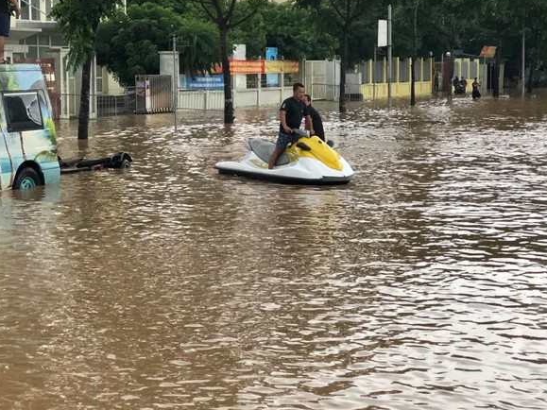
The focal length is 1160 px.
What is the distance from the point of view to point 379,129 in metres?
36.8

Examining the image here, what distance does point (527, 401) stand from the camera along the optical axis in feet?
22.8

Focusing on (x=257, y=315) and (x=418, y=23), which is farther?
(x=418, y=23)

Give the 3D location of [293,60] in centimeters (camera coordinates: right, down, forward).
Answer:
(116, -841, 6749)

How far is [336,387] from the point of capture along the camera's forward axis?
7.21m

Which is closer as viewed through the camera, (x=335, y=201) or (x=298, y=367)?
(x=298, y=367)

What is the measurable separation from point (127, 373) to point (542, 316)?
139 inches

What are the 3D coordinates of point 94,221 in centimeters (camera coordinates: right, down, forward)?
(-234, 22, 1502)

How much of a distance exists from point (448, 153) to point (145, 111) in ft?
84.6

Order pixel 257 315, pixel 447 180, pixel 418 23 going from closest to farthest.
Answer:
1. pixel 257 315
2. pixel 447 180
3. pixel 418 23

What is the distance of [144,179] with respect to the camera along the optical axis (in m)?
20.8

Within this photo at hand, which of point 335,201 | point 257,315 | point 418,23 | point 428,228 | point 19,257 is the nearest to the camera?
point 257,315

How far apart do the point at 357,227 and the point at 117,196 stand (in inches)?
195

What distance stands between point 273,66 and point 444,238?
160 ft

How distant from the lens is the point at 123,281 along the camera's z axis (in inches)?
425

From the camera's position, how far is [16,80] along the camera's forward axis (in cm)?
1775

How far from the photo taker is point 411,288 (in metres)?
10.4

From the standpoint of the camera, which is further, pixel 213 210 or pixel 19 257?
pixel 213 210

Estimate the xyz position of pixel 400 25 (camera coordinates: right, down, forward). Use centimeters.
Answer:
(808, -1149, 7406)

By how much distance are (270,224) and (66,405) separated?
8.00 metres

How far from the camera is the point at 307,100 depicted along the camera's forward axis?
66.2 feet

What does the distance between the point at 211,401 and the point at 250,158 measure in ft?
44.4

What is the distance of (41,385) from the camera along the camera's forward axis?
725 centimetres
